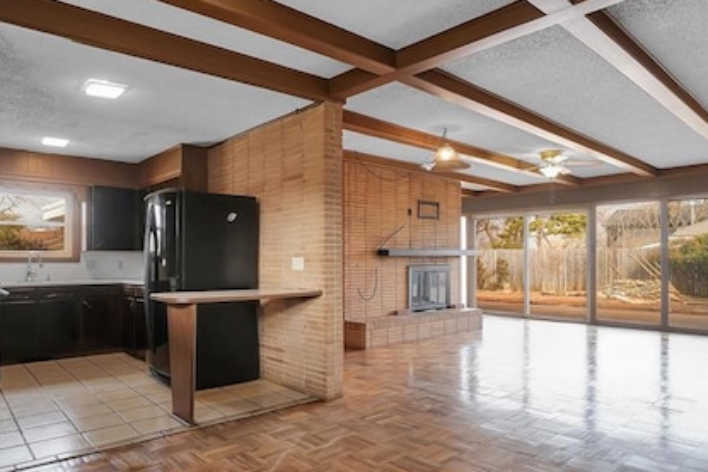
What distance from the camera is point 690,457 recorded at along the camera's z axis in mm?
2836

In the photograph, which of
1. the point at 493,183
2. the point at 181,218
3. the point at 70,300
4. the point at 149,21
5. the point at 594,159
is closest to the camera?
the point at 149,21

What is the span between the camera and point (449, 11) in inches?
116

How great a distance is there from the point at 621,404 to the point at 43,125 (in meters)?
5.77

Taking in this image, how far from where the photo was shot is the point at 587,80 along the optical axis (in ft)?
13.4

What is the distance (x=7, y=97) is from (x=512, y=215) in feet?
27.2

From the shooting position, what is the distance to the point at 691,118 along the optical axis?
478 centimetres

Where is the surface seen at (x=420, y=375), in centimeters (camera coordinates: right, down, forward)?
(66, 139, 482)

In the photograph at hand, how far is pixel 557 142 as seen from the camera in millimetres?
5712

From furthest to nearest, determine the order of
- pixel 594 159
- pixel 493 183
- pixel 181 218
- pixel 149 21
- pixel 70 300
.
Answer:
1. pixel 493 183
2. pixel 594 159
3. pixel 70 300
4. pixel 181 218
5. pixel 149 21

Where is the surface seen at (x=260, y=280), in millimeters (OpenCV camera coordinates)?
(-937, 450, 4855)

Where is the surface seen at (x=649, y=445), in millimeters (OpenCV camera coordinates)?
(1816, 1298, 3011)

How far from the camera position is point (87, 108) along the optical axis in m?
4.39

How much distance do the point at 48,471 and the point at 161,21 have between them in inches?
105

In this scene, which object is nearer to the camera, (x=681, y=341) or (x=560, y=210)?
(x=681, y=341)

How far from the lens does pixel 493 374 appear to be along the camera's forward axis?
193 inches

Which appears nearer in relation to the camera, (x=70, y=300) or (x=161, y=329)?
(x=161, y=329)

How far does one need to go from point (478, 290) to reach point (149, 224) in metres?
7.96

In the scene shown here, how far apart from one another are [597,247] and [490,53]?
6366 mm

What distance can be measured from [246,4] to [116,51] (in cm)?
99

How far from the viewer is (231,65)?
3456 millimetres

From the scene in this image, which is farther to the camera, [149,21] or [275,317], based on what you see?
[275,317]

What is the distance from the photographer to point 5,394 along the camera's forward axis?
4034 mm
